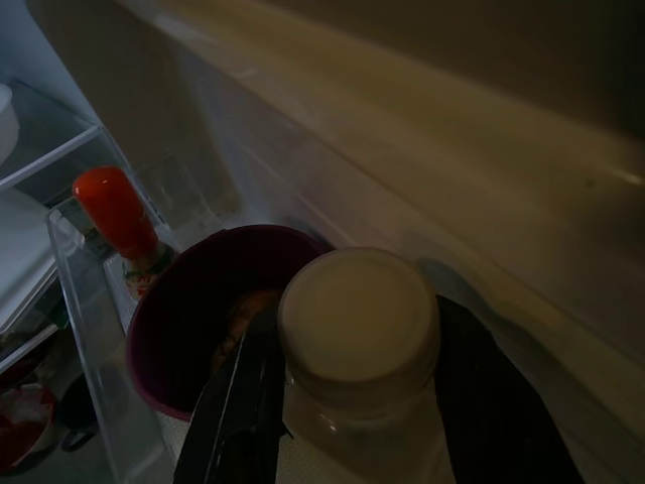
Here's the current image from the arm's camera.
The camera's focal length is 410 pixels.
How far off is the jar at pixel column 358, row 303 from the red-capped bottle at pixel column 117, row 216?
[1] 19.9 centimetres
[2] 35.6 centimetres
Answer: [1]
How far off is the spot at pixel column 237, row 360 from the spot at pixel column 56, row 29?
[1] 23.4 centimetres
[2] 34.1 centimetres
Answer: [1]
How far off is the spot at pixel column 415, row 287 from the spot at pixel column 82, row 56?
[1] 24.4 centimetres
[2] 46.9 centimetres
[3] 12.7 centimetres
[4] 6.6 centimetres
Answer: [1]
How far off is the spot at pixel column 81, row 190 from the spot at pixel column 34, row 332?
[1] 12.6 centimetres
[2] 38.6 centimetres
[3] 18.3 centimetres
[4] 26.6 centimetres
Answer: [2]
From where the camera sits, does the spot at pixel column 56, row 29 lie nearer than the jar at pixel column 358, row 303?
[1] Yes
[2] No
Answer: [2]
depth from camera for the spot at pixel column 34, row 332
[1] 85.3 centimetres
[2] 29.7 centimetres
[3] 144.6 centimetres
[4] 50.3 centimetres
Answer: [4]
